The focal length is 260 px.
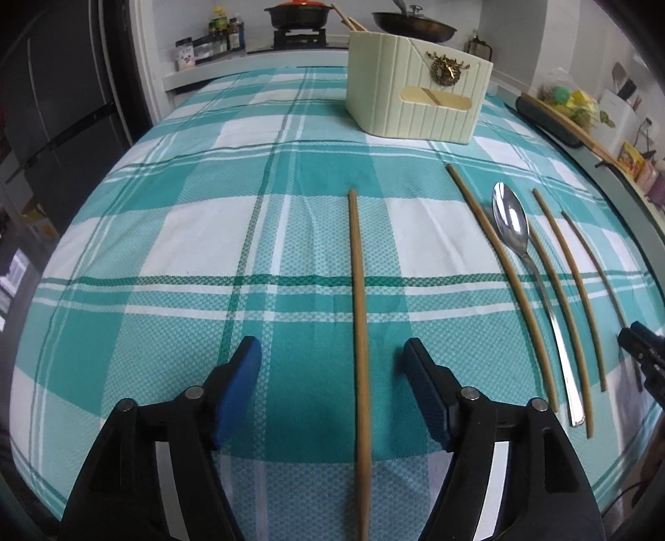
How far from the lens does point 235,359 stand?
9.2cm

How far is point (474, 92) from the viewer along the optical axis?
0.677ft

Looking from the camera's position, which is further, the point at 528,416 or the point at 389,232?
the point at 389,232

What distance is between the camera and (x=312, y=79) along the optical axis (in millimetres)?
432

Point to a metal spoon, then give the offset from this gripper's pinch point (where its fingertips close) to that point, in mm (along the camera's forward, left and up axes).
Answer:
[510, 221], offset (32, -142, 78)

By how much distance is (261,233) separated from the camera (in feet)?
0.54

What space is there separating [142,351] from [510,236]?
0.861ft

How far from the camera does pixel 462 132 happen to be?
25.4 centimetres

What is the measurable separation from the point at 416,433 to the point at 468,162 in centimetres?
27.0

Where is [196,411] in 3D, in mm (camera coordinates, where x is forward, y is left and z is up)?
(63, 41, -42)

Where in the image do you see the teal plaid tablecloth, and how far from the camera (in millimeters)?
[166, 233], 164 millimeters

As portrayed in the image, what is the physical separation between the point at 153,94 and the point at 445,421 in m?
0.86

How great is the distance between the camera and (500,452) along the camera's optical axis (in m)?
0.09

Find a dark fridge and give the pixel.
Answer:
(54, 104)

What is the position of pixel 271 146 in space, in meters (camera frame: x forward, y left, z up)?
(0.235, 0.061, 0.133)

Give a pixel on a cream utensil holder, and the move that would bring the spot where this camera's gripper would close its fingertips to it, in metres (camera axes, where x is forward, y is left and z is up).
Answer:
(416, 100), offset (0.088, -0.093, 0.223)

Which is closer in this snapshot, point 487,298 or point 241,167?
point 487,298

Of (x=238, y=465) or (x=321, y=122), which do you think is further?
(x=321, y=122)

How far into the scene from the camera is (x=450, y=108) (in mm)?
227

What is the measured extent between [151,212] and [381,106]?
0.25 metres

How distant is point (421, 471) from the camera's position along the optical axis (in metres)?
0.09
